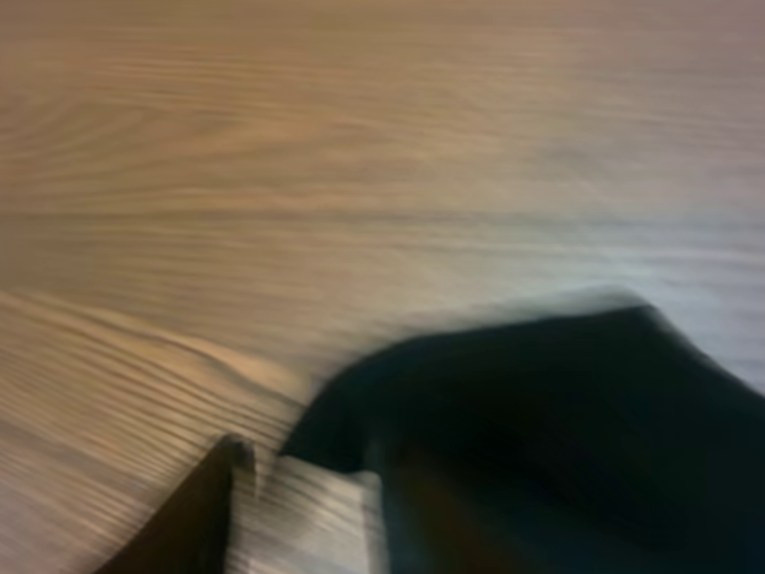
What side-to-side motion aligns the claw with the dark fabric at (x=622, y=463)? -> Right 4.4 inches.
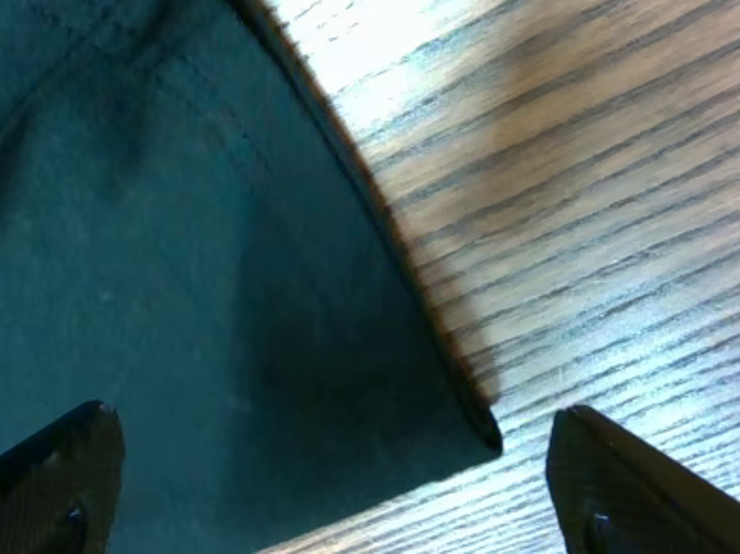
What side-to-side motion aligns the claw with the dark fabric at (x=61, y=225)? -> Left 2.6 inches.
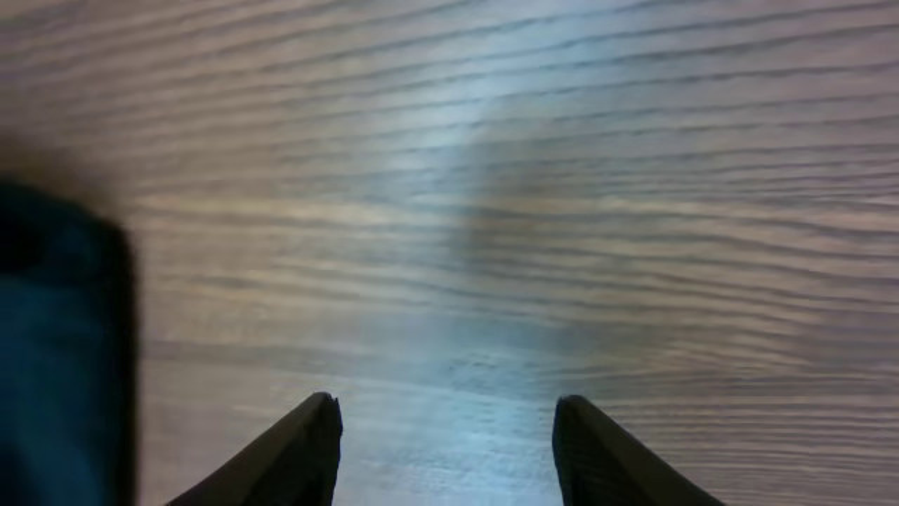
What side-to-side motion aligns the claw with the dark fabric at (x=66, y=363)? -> Left 7.2 inches.
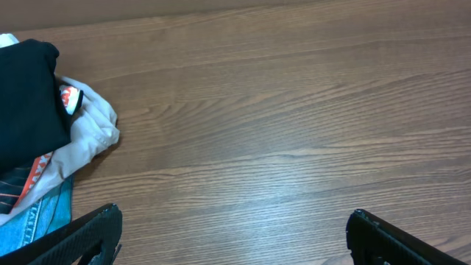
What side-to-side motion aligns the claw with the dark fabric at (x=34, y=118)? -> Left 8.8 inches.
